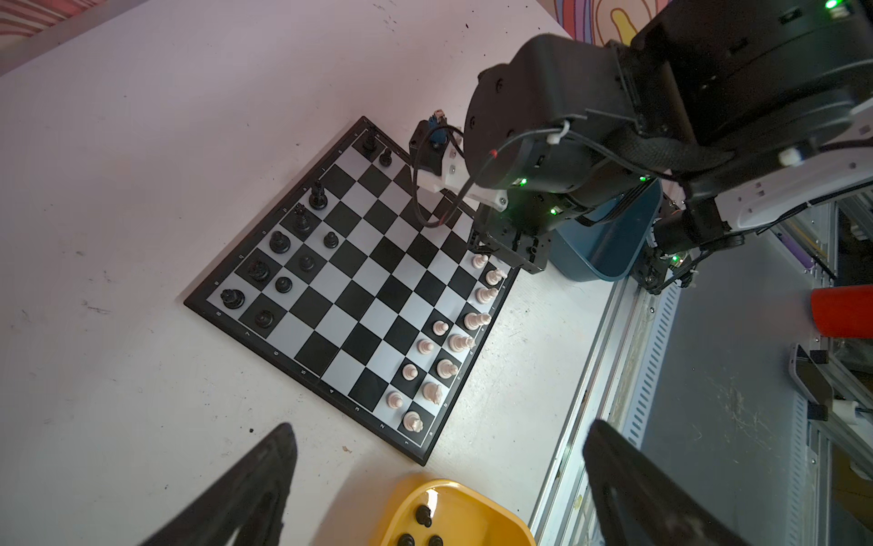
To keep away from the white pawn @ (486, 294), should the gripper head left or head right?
left
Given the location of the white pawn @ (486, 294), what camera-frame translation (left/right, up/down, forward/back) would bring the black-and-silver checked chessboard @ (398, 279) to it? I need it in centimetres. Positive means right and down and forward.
(10.7, 1.8, 2.1)
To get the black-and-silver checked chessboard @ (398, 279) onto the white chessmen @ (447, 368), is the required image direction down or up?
down
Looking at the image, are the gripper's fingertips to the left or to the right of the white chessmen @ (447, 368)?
left
